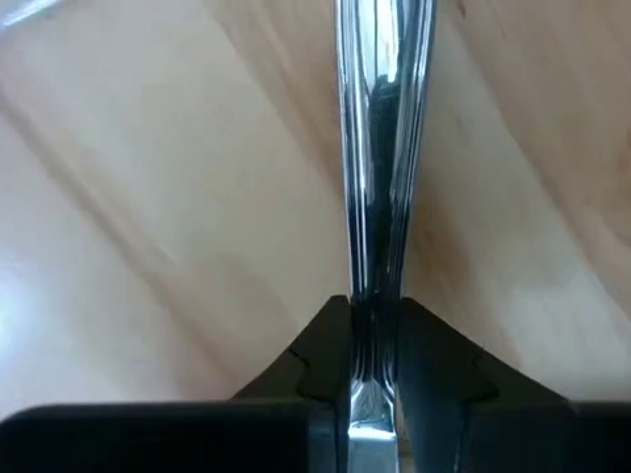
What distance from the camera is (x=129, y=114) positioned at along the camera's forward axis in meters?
0.105

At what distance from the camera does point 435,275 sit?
11.2cm

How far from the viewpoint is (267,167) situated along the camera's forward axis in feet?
0.350

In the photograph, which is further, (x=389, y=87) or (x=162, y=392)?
(x=162, y=392)

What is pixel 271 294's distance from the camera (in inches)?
4.62

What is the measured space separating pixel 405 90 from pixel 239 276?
0.209 ft

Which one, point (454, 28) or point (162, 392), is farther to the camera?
point (162, 392)

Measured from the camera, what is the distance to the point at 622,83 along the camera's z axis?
94mm

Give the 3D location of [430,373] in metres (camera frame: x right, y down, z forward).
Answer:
(0.020, 0.024, 0.073)

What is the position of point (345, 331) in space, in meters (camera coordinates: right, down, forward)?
(0.006, 0.019, 0.083)

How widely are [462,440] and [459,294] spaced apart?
57 mm

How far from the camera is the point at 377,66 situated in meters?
0.086

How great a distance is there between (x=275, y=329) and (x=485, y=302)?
0.192 ft

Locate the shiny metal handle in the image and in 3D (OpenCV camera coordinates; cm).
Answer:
[372, 309], at (1.3, 1.7, 9.8)

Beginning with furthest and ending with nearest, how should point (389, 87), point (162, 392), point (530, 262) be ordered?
point (162, 392)
point (530, 262)
point (389, 87)

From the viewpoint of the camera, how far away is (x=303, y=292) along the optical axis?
0.382 feet

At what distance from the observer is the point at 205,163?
0.353ft

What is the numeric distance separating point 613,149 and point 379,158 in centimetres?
5.9
